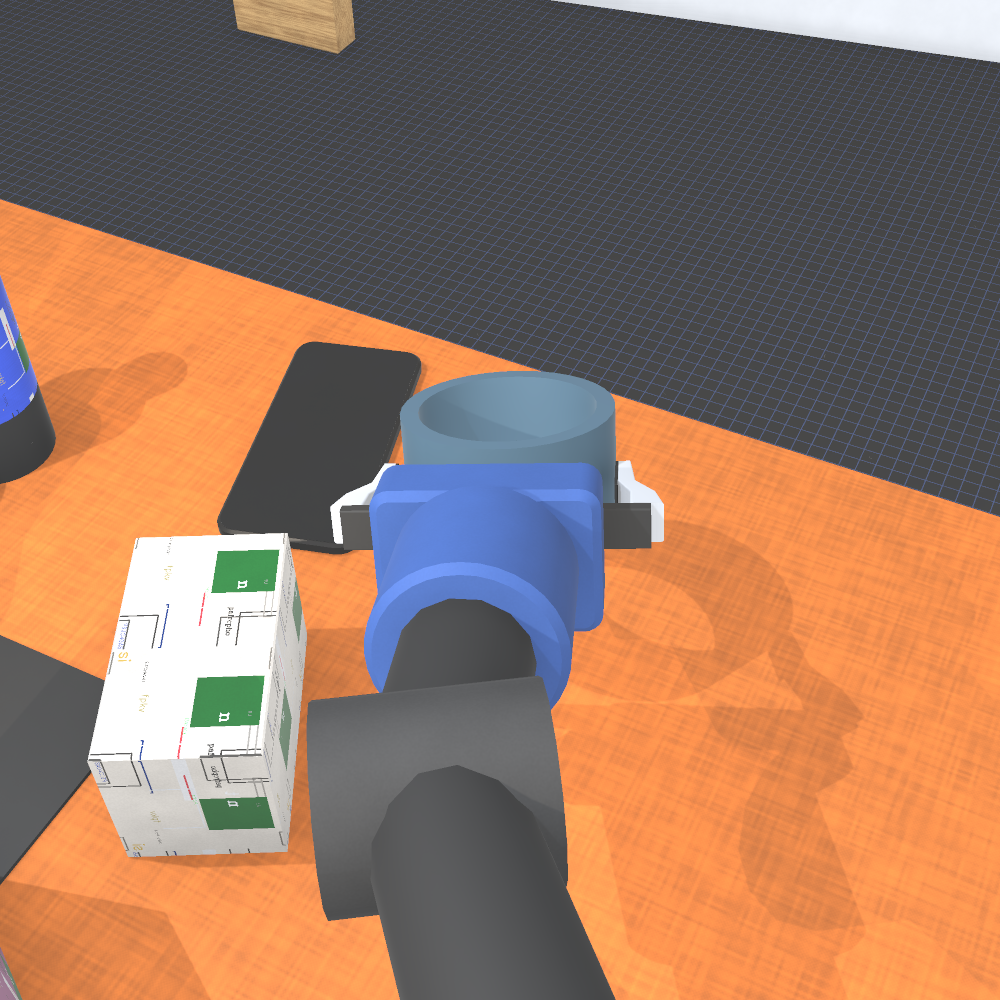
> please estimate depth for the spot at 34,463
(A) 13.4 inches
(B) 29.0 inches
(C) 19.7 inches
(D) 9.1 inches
B
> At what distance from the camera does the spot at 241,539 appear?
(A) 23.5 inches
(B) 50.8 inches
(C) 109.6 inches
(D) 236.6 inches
A
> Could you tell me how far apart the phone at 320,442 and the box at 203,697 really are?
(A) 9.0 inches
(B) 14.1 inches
A
